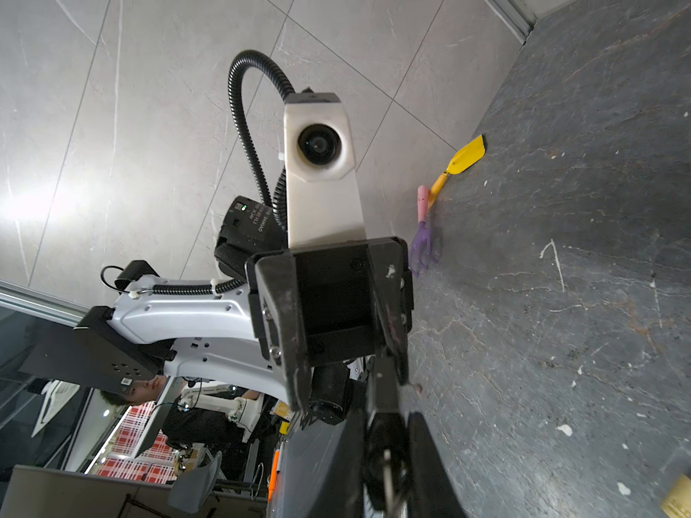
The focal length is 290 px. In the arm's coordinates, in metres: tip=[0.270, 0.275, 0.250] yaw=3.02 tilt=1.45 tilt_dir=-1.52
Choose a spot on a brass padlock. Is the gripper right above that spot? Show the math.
Brass padlock: pixel (687, 502)
Going straight down, the gripper lands at: (382, 425)
Offset right in the picture: about 0.010 m
Offset up in the picture: about 0.008 m (measured in the arm's xy plane; from this camera angle, the point appears below the landing spot)
Picture right, in the arm's axes = (cos(yaw), sin(yaw)) = (cos(3.02), sin(3.02)) = (-0.993, 0.121)
Picture up, in the arm's axes = (-sin(yaw), cos(yaw)) = (-0.121, -0.993)
Move = offset right * picture right + offset up * picture up = 0.010 * (-0.993, 0.121) + 0.008 * (-0.121, -0.993) = (-0.011, -0.007) m
New position = tip + move = (0.270, 0.275) + (-0.011, -0.007) = (0.259, 0.268) m
Distance to move = sqrt((-0.011)^2 + (-0.007)^2) = 0.013 m
Lined up (within 0.02 m)? 0.013 < 0.02, so yes
